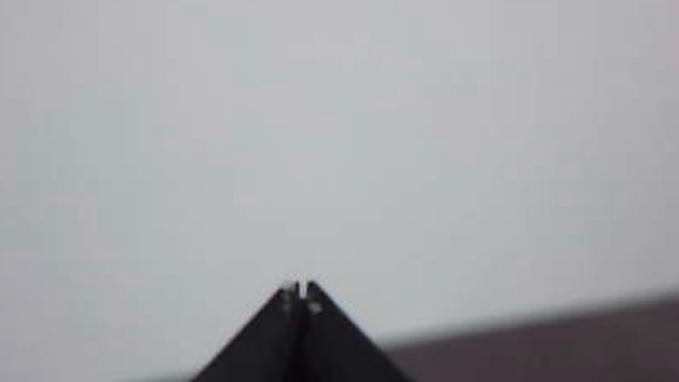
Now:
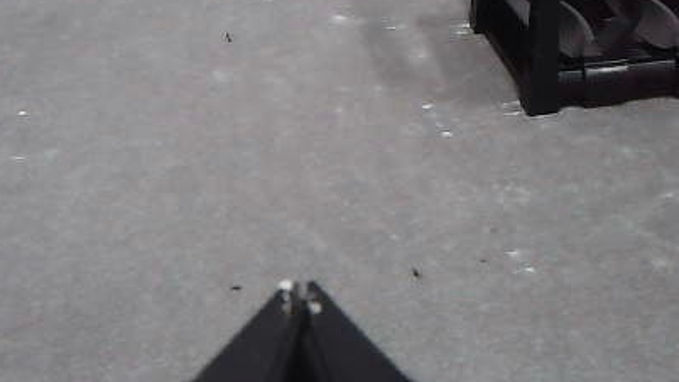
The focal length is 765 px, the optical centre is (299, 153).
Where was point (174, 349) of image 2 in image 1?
out of view
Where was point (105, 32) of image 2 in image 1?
out of view
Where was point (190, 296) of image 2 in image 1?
out of view
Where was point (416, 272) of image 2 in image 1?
out of view
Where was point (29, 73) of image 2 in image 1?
out of view
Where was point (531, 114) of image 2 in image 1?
out of view
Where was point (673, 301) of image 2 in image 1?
out of view
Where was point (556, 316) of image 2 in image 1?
out of view
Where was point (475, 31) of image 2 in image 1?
out of view
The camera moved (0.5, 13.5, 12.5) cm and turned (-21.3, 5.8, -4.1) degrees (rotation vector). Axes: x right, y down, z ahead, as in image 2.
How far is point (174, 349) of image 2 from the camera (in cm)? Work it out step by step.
In image 1: out of view, so can't triangulate
Depth ~ 28.4 cm
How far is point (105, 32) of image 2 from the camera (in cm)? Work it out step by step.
In image 1: out of view, so can't triangulate
Depth ~ 53.4 cm
